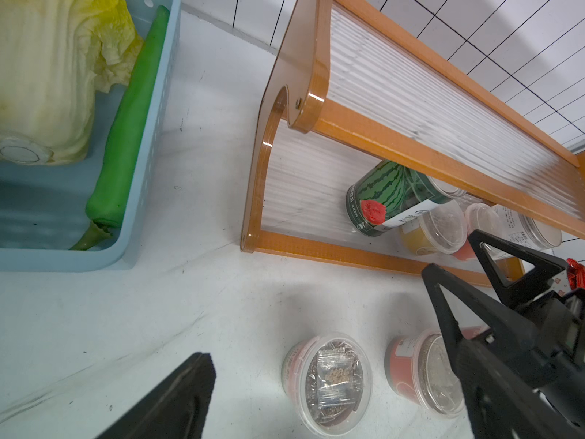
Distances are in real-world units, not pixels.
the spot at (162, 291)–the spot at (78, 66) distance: 17.3 centimeters.
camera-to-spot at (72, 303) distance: 20.0 centimeters.
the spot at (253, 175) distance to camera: 25.4 centimeters.
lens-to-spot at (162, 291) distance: 22.4 centimeters.
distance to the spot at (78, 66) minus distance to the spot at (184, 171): -6.2 centimeters.
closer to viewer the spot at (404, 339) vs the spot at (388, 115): The spot at (388, 115).
